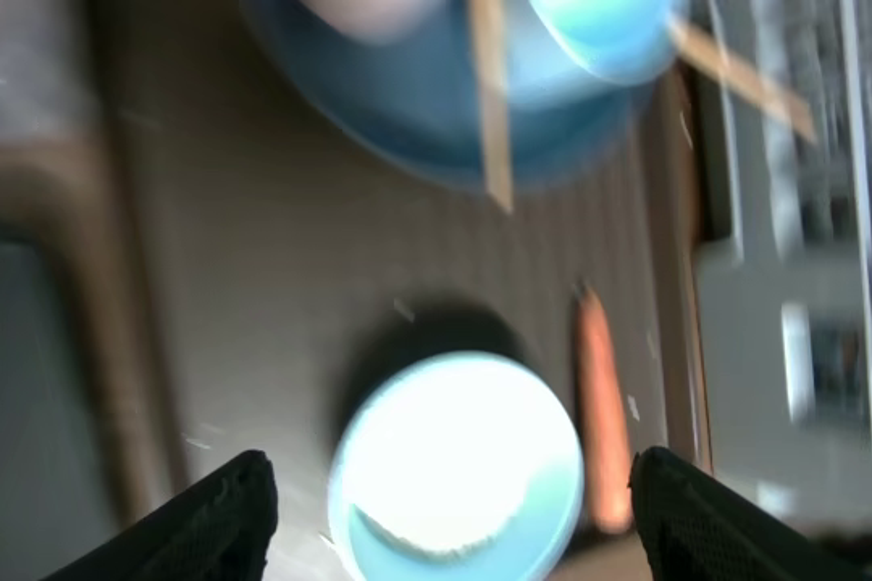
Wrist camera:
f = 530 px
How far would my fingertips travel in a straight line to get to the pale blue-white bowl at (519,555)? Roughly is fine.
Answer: 229mm
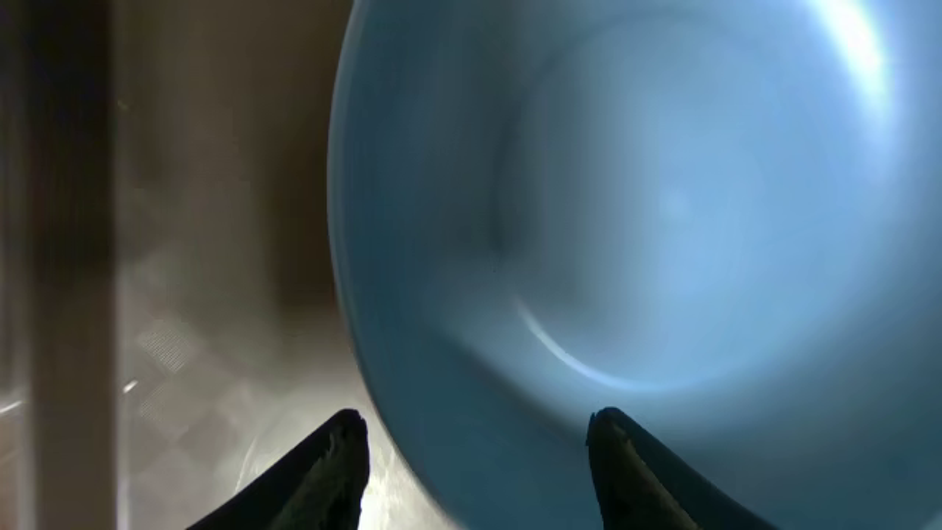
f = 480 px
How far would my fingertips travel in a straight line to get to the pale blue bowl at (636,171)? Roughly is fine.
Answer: 89mm
